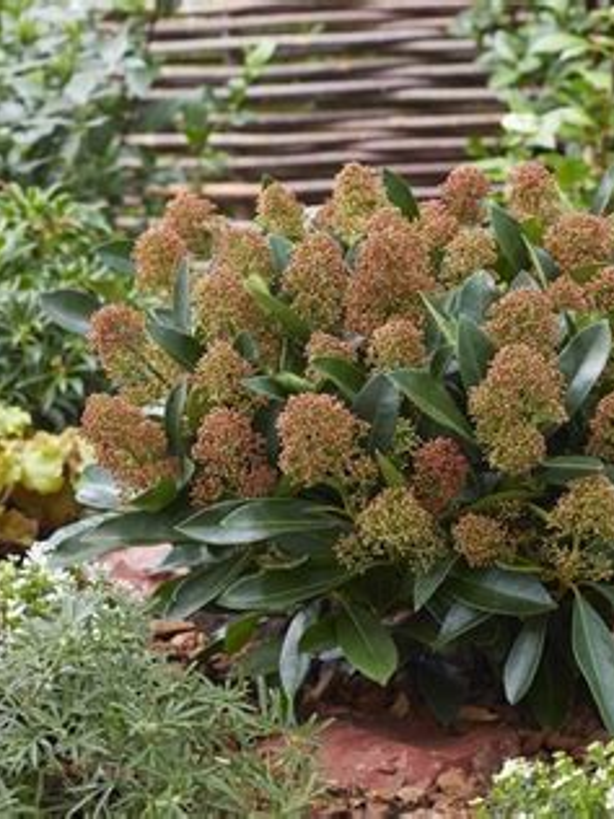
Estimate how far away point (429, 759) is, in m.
3.105
